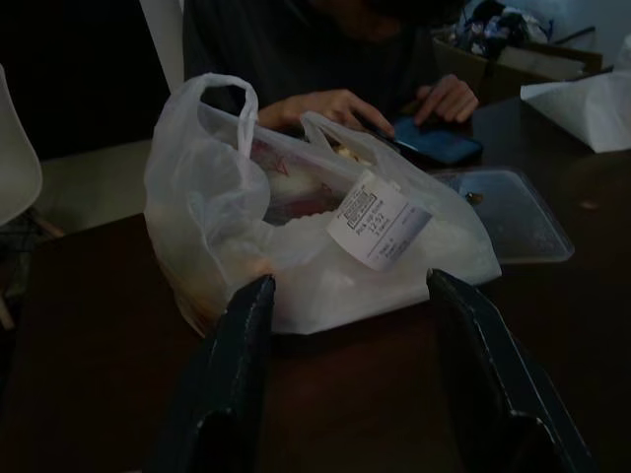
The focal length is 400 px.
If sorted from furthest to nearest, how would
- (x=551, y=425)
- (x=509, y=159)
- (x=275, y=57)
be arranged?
(x=275, y=57) → (x=509, y=159) → (x=551, y=425)

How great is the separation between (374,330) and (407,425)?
75 mm

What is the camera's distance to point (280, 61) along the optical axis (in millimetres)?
609

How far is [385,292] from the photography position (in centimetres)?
29.5

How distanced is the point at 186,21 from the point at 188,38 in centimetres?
2.3

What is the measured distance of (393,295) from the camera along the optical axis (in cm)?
29.7

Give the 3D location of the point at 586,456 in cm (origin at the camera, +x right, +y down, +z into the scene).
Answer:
(4.0, 3.3, 6.0)

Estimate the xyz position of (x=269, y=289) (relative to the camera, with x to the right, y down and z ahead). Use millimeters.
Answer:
(-13, 13, 103)

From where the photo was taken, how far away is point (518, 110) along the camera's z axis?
1.962 ft

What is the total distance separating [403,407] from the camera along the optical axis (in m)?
0.263

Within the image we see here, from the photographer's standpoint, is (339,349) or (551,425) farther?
(339,349)

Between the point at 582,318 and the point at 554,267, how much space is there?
56 mm

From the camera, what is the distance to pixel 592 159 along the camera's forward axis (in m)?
0.482

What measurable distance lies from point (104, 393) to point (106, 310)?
0.276 feet

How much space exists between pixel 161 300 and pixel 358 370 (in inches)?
7.33

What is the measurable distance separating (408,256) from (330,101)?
0.304 metres

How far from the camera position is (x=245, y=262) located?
10.76 inches

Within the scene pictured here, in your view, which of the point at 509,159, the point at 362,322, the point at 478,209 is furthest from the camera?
the point at 509,159

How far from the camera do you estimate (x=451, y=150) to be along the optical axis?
0.505 metres

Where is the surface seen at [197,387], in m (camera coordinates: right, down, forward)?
(-0.021, 0.026, 0.069)

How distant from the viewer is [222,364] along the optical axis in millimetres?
73

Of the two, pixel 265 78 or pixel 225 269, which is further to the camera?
pixel 265 78

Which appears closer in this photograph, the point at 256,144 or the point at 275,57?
the point at 256,144
